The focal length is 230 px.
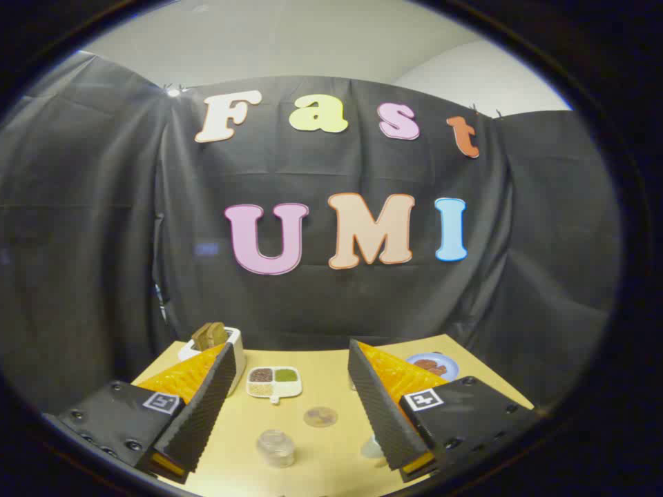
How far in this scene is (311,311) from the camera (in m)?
0.85

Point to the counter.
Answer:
(326, 449)

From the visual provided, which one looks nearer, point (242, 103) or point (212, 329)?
point (212, 329)

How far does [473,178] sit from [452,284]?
2.077ft

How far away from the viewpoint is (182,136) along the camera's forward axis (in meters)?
0.70

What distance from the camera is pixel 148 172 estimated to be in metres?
0.64

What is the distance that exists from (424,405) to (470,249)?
1.11m

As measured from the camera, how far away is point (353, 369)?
125mm

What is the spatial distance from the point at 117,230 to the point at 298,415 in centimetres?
87.2

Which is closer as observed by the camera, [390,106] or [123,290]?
[123,290]

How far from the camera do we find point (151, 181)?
2.163 feet

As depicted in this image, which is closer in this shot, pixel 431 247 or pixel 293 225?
pixel 293 225

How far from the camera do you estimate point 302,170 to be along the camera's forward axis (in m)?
0.82

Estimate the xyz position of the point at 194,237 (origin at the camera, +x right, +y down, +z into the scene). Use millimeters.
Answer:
(-520, -52, 754)

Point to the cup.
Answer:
(275, 448)

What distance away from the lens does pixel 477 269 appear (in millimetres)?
962

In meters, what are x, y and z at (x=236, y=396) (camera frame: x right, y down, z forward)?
(-0.235, 0.456, 0.440)

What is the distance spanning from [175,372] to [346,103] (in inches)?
44.37

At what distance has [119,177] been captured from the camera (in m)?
0.50
